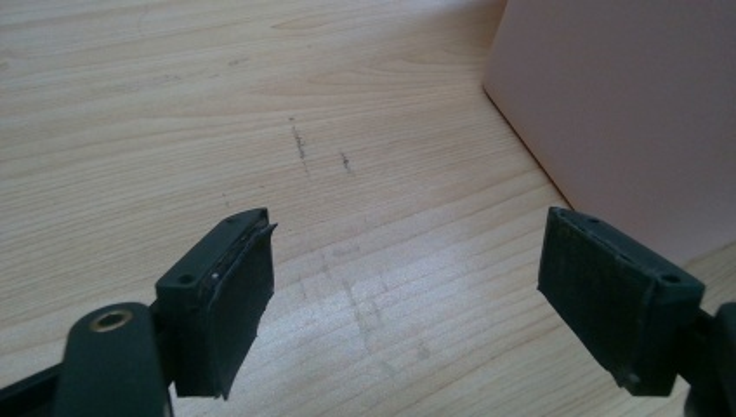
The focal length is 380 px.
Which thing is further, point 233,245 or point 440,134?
point 440,134

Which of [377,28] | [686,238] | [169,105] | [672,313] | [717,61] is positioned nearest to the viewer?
[672,313]

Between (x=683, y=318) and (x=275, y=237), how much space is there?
15.0 centimetres

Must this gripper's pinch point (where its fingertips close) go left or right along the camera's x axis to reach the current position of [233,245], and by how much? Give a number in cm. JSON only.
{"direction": "left", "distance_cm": 3.8}

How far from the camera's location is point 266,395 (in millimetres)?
147

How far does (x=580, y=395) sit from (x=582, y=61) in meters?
0.144

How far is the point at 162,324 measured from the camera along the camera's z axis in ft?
0.218

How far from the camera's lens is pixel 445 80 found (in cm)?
23.5

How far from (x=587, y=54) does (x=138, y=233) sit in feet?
0.719

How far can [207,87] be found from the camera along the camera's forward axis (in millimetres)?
219

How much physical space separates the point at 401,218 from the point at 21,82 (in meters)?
0.227

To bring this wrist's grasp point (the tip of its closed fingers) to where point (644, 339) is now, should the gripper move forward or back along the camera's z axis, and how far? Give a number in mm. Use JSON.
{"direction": "back", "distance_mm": 45}

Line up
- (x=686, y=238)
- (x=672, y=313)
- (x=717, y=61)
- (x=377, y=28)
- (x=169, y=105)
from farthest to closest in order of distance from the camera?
(x=377, y=28) → (x=169, y=105) → (x=686, y=238) → (x=717, y=61) → (x=672, y=313)

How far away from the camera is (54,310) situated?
15.6cm

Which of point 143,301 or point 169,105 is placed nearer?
point 143,301

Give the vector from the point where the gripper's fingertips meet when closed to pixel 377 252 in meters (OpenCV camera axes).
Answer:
(-0.005, 0.013, 0.064)

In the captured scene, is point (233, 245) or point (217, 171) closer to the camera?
point (233, 245)

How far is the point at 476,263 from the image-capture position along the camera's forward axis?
179 millimetres

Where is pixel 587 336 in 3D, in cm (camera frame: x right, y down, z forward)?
(4.9, 2.8, 8.3)

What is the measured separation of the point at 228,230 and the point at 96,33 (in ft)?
0.766

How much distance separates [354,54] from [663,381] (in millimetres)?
224

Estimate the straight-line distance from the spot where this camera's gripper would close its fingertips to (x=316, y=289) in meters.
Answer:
0.069

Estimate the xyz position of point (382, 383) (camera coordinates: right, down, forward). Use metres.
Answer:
(0.006, 0.070, 0.152)

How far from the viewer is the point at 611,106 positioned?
16.3cm

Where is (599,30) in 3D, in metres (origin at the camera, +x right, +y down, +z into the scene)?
(0.097, -0.075, 0.157)

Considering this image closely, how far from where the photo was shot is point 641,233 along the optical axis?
0.170 metres

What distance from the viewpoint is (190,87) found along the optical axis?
21.9 cm
